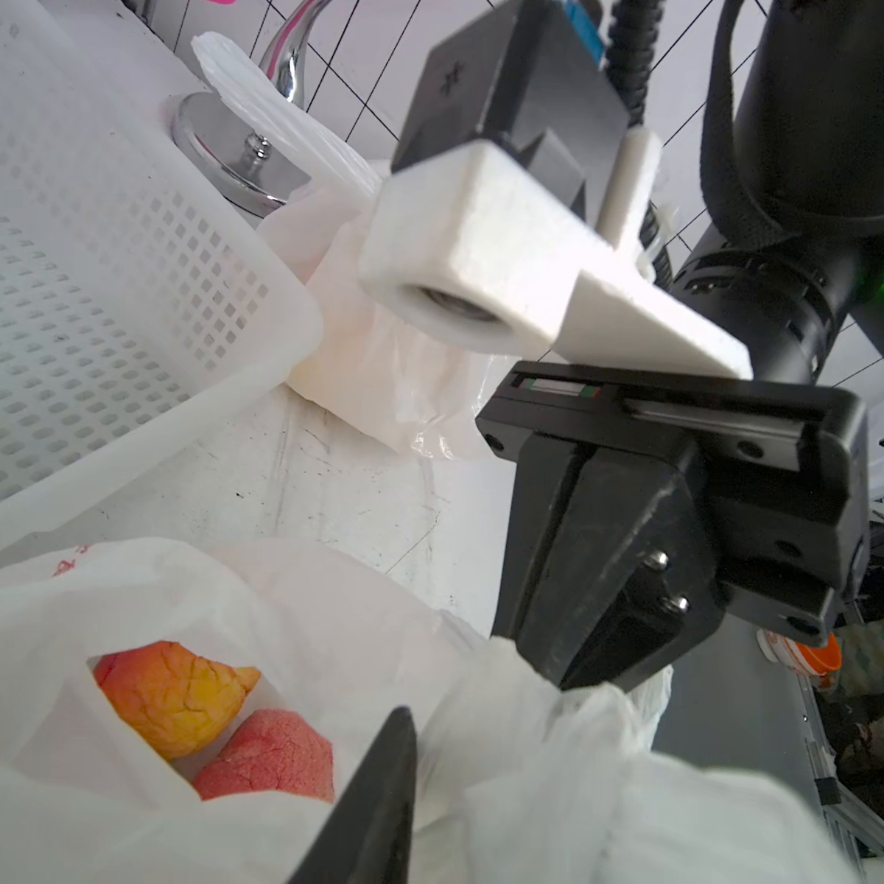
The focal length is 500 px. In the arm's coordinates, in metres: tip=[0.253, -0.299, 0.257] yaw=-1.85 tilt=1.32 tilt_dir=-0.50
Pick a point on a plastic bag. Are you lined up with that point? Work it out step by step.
Plastic bag: at (404, 384)
Where the gripper would land, going straight down: (152, 859)
Offset right in the image ≈ 0.043 m
Offset up in the image ≈ 0.255 m
Image right, in the arm's axes = (cos(yaw), sin(yaw)) = (cos(-1.85), sin(-1.85)) = (-0.276, -0.961)
Image up, in the arm's axes = (-sin(yaw), cos(yaw)) = (0.961, -0.276)
Move = offset right × image right + offset up × image up = 0.043 × (-0.276, -0.961) + 0.255 × (0.961, -0.276) = (0.233, -0.112) m
New position = tip + move = (0.253, -0.299) + (0.233, -0.112) = (0.486, -0.411) m
Length of the move = √(0.233² + (-0.112)²) = 0.259 m
Lined up (within 0.02 m)? 0.259 ≥ 0.02, so no
